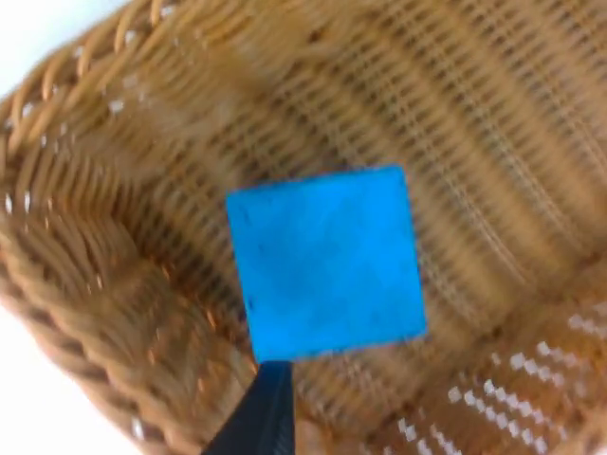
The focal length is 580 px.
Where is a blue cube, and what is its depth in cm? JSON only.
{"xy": [325, 244], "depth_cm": 15.9}
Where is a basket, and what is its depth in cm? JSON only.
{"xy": [186, 101], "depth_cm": 19.8}
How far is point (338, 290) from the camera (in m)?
0.160
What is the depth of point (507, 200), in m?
0.222
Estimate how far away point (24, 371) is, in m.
0.221
